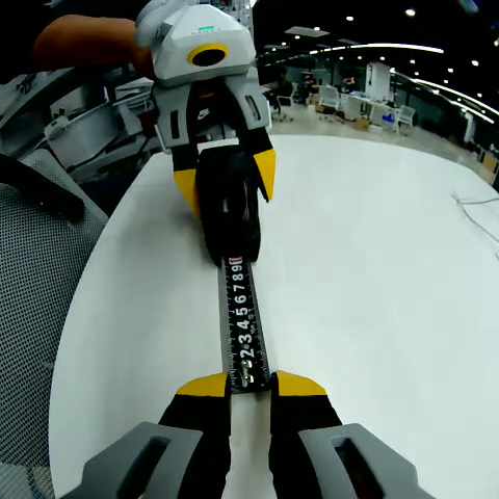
Is the tape measure more than 10 mm in width? Answer yes or no. Yes.
